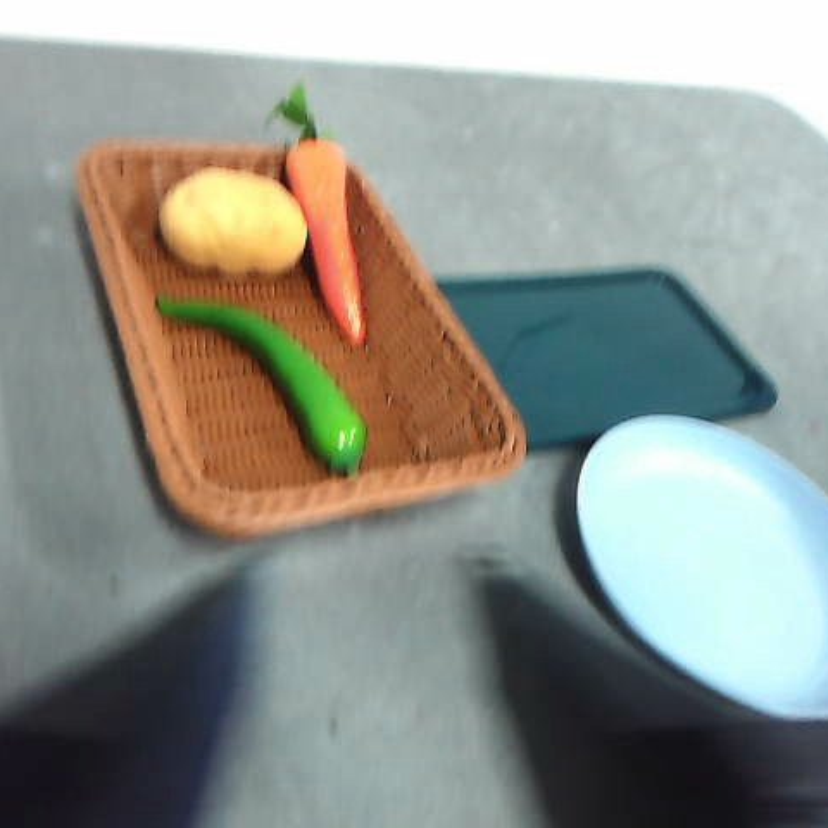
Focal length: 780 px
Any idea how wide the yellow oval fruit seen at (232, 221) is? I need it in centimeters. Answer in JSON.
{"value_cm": 6.5}
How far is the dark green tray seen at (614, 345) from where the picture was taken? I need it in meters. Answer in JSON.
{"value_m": 0.601}
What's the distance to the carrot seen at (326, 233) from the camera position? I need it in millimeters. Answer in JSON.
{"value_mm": 509}
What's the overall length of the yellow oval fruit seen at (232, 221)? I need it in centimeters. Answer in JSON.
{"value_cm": 9.1}
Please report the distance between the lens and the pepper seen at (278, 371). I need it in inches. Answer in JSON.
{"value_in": 17.6}
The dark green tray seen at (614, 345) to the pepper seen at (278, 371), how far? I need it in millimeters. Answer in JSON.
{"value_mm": 287}
